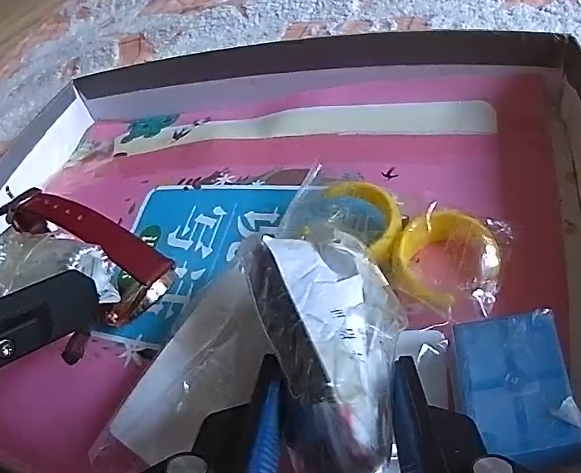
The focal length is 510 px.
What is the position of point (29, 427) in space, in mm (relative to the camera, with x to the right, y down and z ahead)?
(-107, 75, 176)

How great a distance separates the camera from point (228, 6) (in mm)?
418

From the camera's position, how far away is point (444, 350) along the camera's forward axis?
0.452ft

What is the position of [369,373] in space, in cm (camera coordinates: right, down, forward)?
(1.6, 2.8, 10.2)

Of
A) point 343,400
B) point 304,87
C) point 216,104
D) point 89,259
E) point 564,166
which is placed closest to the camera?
point 343,400

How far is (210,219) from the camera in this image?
0.221m

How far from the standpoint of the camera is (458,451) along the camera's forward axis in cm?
7.9

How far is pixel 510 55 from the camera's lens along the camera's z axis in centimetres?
21.4

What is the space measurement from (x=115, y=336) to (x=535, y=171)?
0.607ft

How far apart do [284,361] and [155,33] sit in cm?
38.9

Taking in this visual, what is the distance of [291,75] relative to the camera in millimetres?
262

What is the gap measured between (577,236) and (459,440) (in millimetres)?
116

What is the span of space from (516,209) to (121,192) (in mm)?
192

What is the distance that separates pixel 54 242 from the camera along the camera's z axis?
0.170 meters

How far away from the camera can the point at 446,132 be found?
22.4cm

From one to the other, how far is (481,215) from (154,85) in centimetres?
21.0

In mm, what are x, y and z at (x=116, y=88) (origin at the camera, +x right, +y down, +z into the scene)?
(-113, -95, 306)

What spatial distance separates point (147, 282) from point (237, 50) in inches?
6.04

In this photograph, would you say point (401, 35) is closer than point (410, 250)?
No

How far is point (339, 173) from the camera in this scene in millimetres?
222

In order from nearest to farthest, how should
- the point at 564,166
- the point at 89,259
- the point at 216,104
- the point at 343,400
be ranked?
the point at 343,400, the point at 89,259, the point at 564,166, the point at 216,104

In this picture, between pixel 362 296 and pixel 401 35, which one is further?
pixel 401 35
